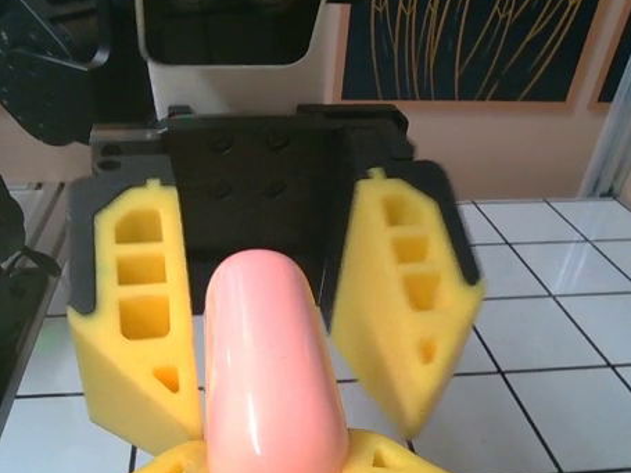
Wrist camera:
what is distance of point x=303, y=88 to the camera
In cm, please. Roughly is fine. Spell it out.
Seventeen centimetres.
Estimate depth: point x=451, y=3. In cm, please. Roughly is fine. Spell it out.
Sixty-nine centimetres.
Along the viewing direction, how far away is point x=146, y=339 in cm? Roughly is fine. Spell it out.
Twelve centimetres.
Point x=599, y=408 closer than 80 centimetres to the lens? Reply YES or NO.
YES.
